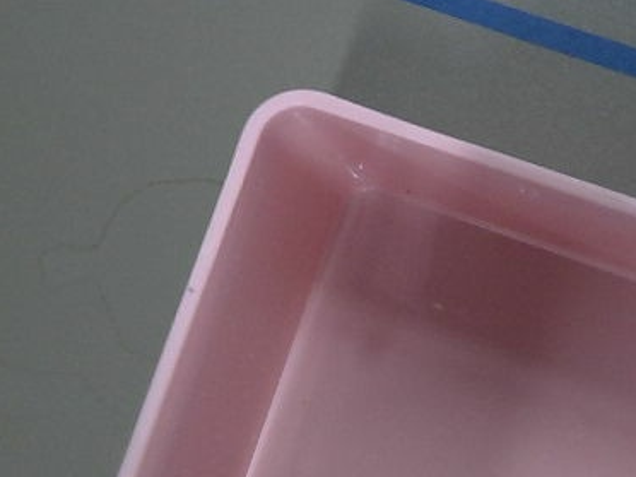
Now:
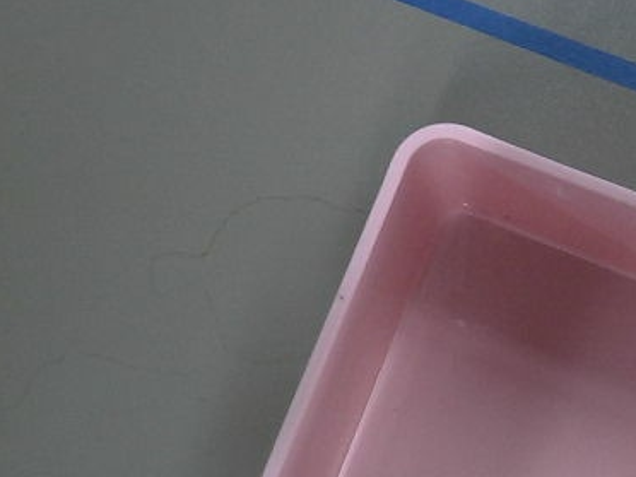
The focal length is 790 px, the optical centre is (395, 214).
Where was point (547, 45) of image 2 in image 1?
[453, 3]
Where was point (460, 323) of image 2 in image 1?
[369, 307]
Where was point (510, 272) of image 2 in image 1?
[420, 250]
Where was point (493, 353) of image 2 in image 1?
[405, 337]
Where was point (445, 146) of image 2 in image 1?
[301, 115]
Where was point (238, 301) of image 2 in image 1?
[134, 294]
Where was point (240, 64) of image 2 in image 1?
[125, 38]
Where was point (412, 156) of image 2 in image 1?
[265, 128]
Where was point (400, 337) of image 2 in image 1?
[307, 325]
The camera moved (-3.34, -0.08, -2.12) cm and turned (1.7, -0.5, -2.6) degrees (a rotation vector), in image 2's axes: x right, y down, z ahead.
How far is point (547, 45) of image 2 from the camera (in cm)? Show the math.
Same point in image 1: (453, 3)
Lens distortion: small
Without the rotation = (453, 3) rotated by (-1.7, 0.5, 2.6) degrees = (468, 31)
Shift in x = 468 - 547 = -79 px
Pixels from centre = 468 - 395 = 73 px
Depth = (focal length * move right - pixels from centre * move ahead) / shift = (790 * (-3.34) - 73 * (-2.12)) / (-79) = (-2638.6 - (-154.76)) / (-79) = -2483.84 / (-79) = 31.4 cm
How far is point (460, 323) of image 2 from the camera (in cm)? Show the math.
Same point in image 1: (369, 307)
Lens distortion: small
Without the rotation = (369, 307) rotated by (-1.7, 0.5, 2.6) degrees = (371, 330)
Shift in x = 371 - 460 = -89 px
Pixels from centre = 371 - 395 = -24 px
Depth = (focal length * move right - pixels from centre * move ahead) / shift = (790 * (-3.34) - (-24) * (-2.12)) / (-89) = (-2638.6 - 50.88) / (-89) = -2689.48 / (-89) = 30.2 cm
